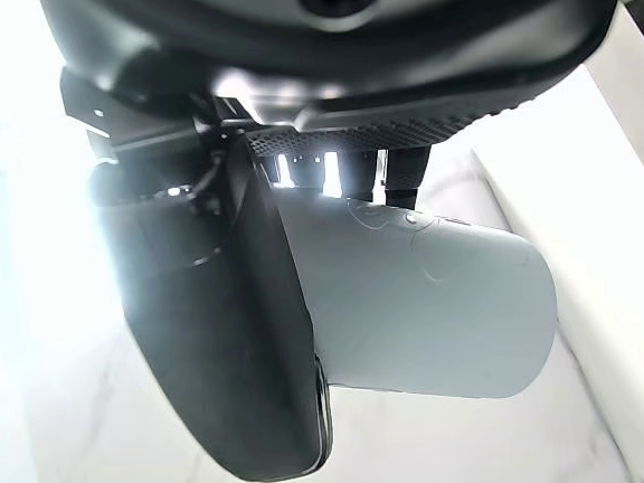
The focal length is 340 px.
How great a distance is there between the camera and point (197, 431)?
0.067 m

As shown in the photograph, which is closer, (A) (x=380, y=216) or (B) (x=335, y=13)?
(B) (x=335, y=13)

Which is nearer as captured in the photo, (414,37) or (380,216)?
(414,37)

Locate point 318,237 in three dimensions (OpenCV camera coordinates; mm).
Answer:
(-1, -1, 90)

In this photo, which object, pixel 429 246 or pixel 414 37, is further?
pixel 429 246

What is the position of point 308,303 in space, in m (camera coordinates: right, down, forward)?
(-0.004, 0.016, 0.084)

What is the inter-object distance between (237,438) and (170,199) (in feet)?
0.166

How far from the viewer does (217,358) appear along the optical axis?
61 millimetres

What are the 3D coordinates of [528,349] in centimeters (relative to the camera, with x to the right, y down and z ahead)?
(6.6, 3.5, 10.8)

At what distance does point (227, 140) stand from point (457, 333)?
0.083 meters

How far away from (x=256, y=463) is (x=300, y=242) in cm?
5.2

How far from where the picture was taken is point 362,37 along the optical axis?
0.157 ft

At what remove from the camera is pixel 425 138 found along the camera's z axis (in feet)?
0.254

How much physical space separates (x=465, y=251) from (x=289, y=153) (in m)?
0.062

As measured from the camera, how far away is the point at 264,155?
9.4cm

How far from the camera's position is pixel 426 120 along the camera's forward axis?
64 mm

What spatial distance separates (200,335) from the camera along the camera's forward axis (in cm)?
5.9

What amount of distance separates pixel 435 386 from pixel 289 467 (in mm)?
50

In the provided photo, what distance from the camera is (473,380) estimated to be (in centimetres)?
10.5

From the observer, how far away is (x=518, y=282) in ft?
0.357
